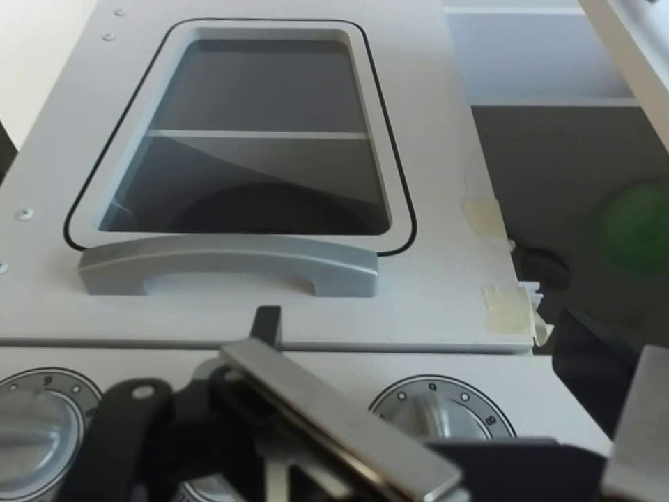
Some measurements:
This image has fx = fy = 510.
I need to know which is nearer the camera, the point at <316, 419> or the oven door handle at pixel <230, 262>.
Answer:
The point at <316, 419>
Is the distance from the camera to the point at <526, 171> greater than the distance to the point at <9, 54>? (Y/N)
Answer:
N
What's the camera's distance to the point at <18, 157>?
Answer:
Approximately 0.272 m
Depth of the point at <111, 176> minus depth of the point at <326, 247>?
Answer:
Approximately 0.056 m
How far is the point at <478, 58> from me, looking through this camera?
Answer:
Approximately 0.412 m
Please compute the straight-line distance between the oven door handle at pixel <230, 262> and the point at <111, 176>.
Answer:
Approximately 0.107 m
